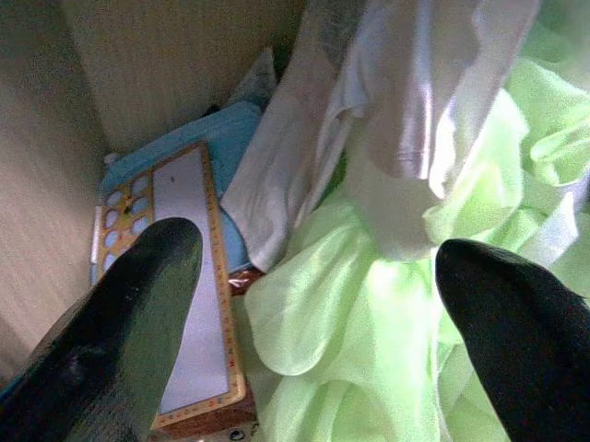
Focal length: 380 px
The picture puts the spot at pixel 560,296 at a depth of 6.7 centimetres.
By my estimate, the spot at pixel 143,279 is 6.8 centimetres from the camera.
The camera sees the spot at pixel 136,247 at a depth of 8.2 centimetres.
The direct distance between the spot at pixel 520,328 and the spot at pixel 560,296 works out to 0.9 centimetres.
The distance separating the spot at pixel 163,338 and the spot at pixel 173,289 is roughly 1.0 centimetres.
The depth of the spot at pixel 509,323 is 7.3 centimetres.
